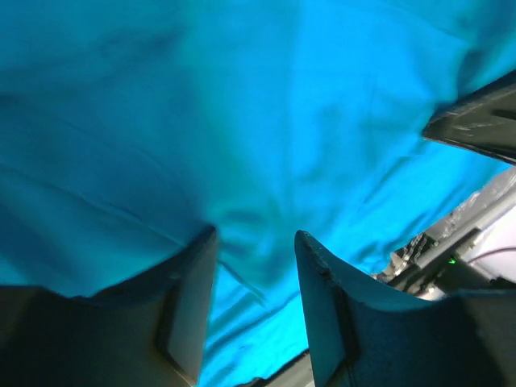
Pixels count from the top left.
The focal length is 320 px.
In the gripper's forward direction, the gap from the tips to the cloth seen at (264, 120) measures 1.0 inches.
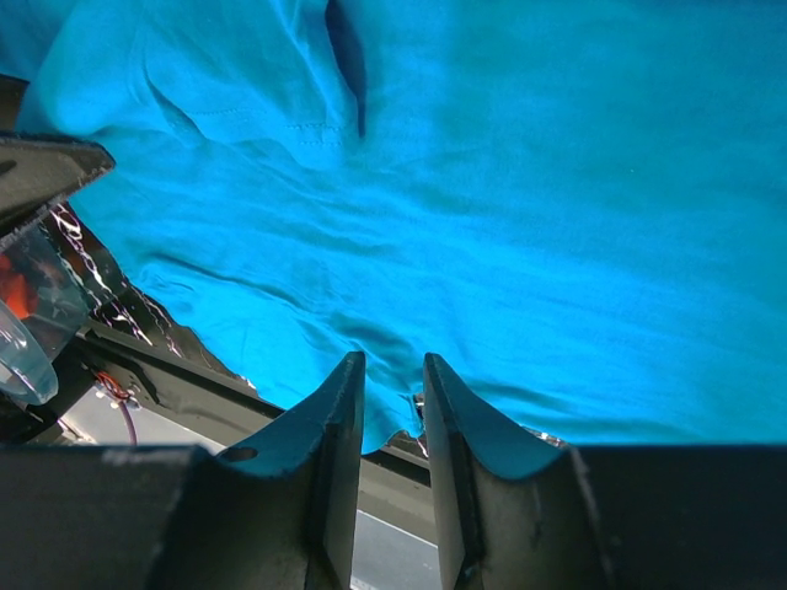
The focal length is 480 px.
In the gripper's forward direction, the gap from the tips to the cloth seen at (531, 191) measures 2.1 inches.
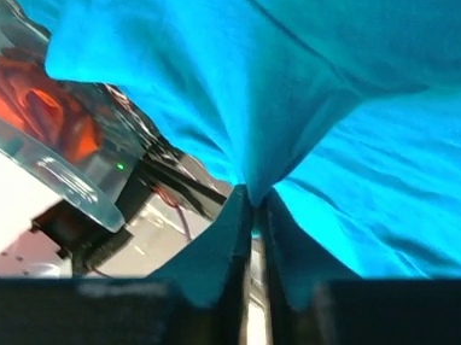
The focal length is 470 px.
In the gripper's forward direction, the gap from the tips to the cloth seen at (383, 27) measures 0.5 inches.
